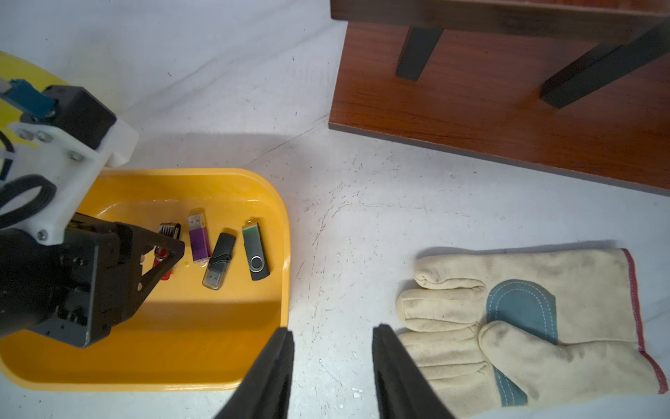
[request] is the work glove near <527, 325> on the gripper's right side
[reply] yes
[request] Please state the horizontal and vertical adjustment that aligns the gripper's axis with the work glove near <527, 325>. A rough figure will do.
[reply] Move the gripper 19 centimetres to the right and 12 centimetres down.
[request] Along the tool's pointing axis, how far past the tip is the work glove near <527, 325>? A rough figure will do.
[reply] Close to 10 centimetres.
